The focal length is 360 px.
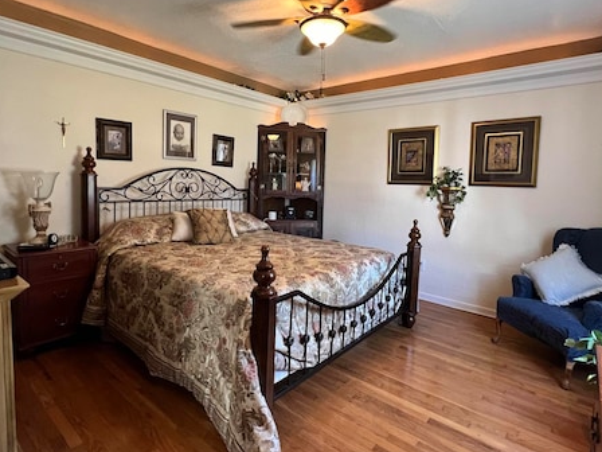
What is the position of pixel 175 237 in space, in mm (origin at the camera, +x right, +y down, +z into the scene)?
(-1187, 98, 3386)

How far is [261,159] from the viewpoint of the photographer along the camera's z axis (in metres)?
4.86

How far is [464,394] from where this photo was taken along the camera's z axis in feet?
8.19

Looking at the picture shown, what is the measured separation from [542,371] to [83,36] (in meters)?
4.67

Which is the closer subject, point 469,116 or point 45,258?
point 45,258

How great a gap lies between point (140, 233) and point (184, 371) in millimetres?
1451

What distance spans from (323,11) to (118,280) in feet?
8.21

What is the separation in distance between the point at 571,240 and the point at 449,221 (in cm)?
111

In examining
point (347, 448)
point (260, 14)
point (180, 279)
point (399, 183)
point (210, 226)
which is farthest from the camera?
point (399, 183)

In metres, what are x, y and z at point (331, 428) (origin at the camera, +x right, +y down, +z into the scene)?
(0.17, 1.14, 2.12)

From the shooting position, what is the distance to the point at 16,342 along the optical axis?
2661mm

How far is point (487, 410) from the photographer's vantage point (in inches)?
92.2

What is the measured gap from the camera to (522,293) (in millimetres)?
3185

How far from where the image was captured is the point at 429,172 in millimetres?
4165

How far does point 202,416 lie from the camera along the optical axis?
2181 mm

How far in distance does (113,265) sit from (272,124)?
2.95m

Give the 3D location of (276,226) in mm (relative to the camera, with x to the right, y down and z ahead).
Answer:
(-331, -4, 4678)

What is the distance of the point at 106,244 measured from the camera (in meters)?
3.03

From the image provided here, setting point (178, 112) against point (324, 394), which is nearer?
point (324, 394)

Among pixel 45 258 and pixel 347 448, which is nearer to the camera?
pixel 347 448

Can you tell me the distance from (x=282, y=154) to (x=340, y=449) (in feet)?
12.0

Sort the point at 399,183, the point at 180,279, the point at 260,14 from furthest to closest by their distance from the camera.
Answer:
the point at 399,183 → the point at 260,14 → the point at 180,279

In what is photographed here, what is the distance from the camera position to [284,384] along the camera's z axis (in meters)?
2.23
